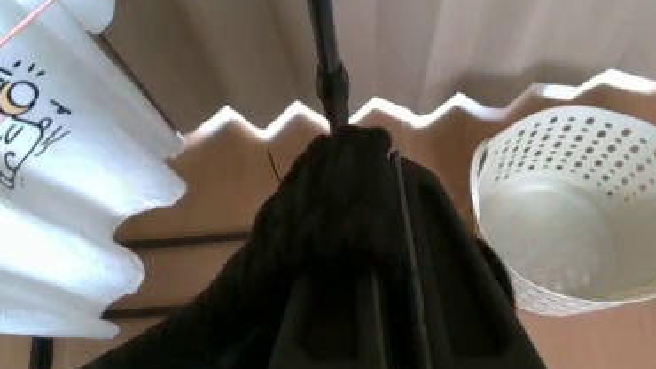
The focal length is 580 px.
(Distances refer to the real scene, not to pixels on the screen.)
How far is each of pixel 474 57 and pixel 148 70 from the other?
67.2cm

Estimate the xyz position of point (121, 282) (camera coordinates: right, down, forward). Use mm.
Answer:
(-359, 172, 1015)

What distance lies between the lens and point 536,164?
1.263 m

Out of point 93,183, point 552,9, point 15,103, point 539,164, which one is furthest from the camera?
point 539,164

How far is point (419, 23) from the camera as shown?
1.106 metres

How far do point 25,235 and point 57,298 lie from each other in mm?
194

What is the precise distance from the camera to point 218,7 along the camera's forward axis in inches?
40.47

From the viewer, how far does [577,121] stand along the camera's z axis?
1120 millimetres

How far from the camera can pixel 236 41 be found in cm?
112.2

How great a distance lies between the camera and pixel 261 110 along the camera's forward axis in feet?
4.494

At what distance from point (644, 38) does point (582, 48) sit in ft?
0.405

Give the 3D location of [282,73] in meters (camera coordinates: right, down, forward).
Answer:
(-0.097, -0.247, 1.303)

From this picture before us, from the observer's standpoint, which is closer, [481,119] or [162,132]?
[162,132]

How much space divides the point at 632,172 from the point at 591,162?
83mm

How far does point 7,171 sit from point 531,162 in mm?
993

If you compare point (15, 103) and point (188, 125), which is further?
point (188, 125)

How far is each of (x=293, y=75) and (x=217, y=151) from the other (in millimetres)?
292

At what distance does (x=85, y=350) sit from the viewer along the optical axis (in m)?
1.313

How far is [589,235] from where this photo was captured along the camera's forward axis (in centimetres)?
127.2

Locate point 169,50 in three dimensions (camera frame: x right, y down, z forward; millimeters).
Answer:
(-299, -255, 1114)

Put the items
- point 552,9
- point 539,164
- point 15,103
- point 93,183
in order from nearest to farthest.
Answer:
1. point 15,103
2. point 93,183
3. point 552,9
4. point 539,164

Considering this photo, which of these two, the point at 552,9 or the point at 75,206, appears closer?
the point at 75,206

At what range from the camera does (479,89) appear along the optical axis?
1356 mm
